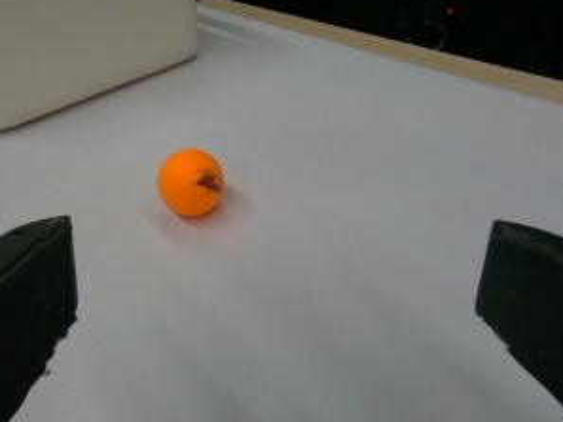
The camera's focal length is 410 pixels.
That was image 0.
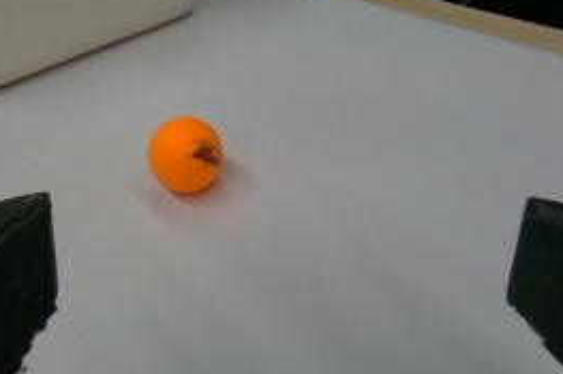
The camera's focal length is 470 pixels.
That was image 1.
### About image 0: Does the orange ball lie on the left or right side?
left

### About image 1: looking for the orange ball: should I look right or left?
left

